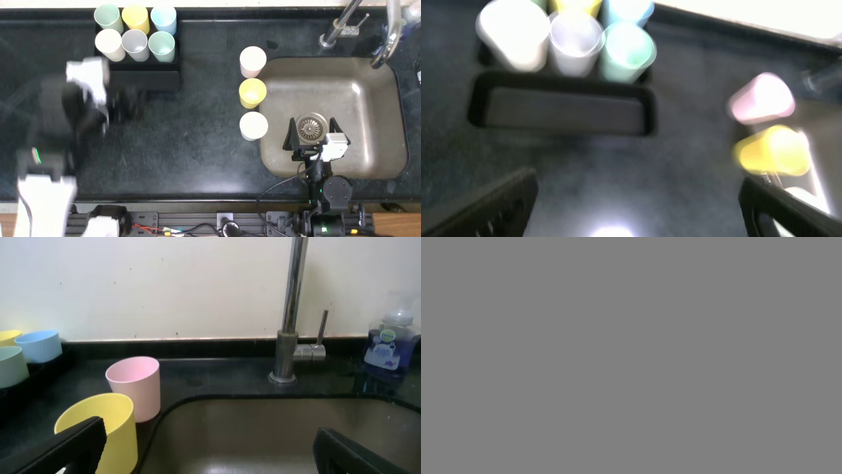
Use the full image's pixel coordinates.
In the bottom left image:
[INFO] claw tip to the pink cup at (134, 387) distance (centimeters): 22
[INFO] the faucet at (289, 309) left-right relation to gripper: right
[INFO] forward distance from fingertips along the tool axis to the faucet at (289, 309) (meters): 0.29
